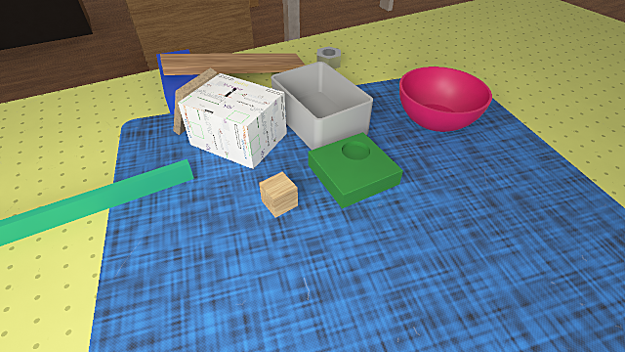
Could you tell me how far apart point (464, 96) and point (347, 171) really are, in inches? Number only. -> 9
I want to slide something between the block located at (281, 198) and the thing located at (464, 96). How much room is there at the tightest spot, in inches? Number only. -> 7
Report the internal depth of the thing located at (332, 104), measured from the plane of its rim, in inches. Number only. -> 2
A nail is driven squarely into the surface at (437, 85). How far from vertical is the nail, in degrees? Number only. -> 63
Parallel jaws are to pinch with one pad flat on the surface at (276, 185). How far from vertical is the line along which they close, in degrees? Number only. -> 0
